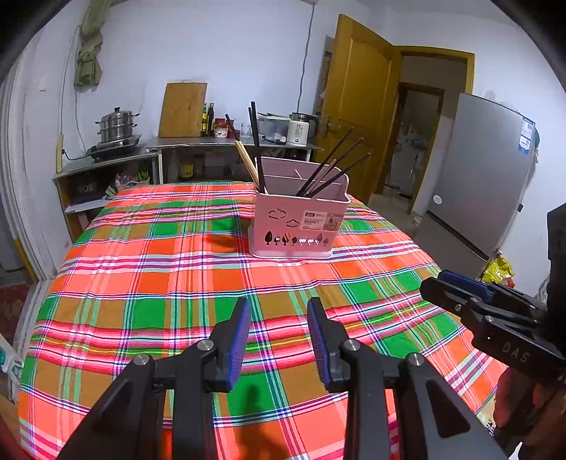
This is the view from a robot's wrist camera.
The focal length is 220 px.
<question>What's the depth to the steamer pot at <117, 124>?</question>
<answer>34.7 in.</answer>
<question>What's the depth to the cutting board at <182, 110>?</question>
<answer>48.7 in.</answer>
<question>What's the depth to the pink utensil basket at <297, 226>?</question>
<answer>13.1 in.</answer>
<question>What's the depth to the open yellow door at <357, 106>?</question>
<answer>57.6 in.</answer>
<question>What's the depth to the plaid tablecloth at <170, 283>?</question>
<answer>10.5 in.</answer>
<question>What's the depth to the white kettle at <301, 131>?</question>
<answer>52.2 in.</answer>
